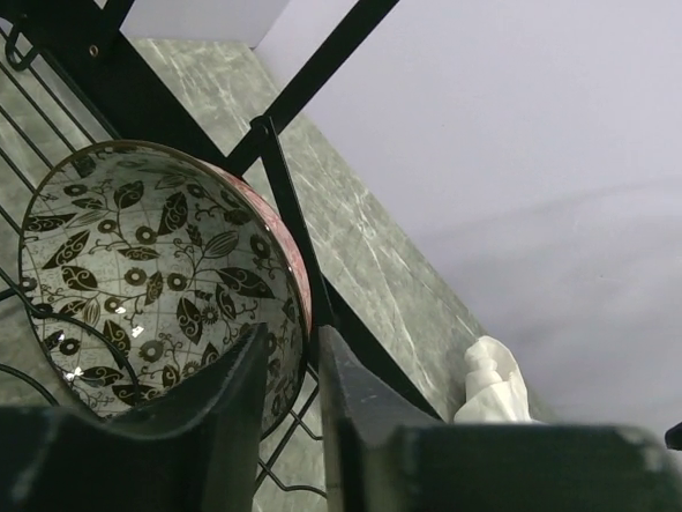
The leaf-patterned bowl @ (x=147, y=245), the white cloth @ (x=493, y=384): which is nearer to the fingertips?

The leaf-patterned bowl

